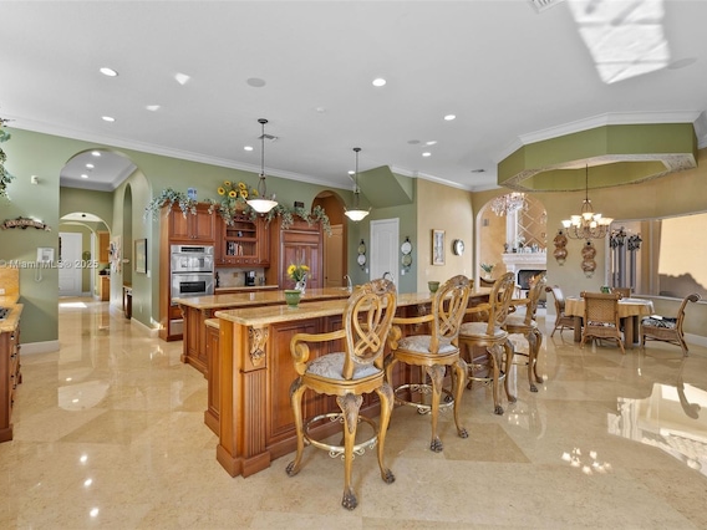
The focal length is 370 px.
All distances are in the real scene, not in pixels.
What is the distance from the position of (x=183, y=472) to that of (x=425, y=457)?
5.17 feet

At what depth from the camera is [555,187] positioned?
697 cm

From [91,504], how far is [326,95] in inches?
158

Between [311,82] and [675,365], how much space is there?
5.68 m

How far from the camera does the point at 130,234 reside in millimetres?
8095

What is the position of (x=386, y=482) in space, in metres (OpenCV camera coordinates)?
(0.19, 1.30, 2.21)

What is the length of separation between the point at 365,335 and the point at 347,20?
7.82 ft

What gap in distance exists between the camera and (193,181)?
20.7 ft

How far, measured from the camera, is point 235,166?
22.1ft

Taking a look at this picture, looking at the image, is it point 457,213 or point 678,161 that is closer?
point 678,161

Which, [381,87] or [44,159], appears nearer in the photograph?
[381,87]

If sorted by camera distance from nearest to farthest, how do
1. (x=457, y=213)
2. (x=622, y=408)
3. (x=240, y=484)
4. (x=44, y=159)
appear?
(x=240, y=484) < (x=622, y=408) < (x=44, y=159) < (x=457, y=213)

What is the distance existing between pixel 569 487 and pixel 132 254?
8.00m

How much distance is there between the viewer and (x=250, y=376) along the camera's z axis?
7.42ft

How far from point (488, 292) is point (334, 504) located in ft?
11.0

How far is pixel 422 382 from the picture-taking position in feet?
11.3

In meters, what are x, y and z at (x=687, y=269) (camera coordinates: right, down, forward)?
(5.57, 0.07, 6.40)

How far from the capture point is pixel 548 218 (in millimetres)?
8251

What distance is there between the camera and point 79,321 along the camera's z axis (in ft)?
24.9

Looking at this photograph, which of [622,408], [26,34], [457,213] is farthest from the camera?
[457,213]

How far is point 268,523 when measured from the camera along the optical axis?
1.84 meters

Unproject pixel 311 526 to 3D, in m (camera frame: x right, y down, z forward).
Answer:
(-0.21, 1.31, 1.83)

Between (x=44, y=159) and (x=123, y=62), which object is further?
(x=44, y=159)
